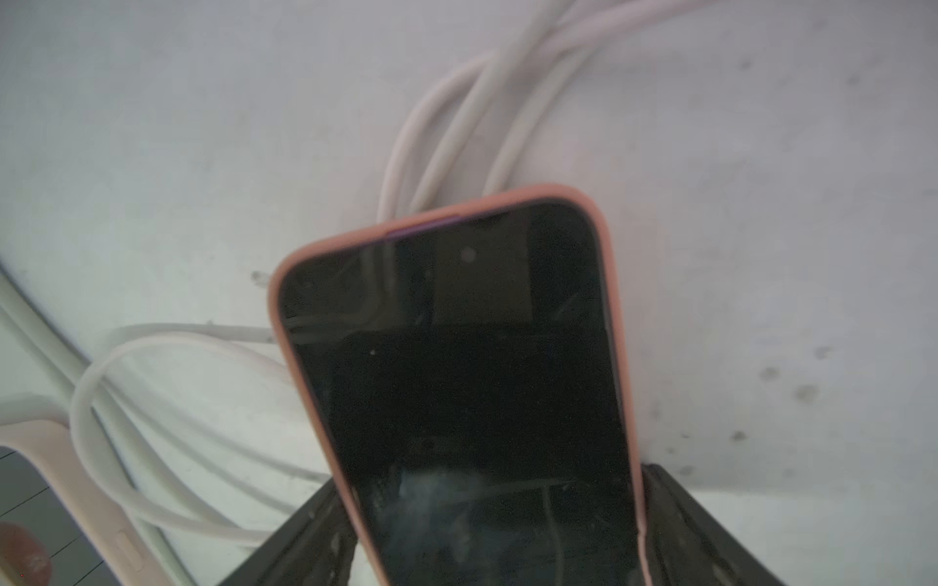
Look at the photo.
Starting from the current fingertip position, how should the arm move in the gripper frame to reach the phone at (529, 474) (m)? right by 0.011, then up by 0.017, then back by 0.011
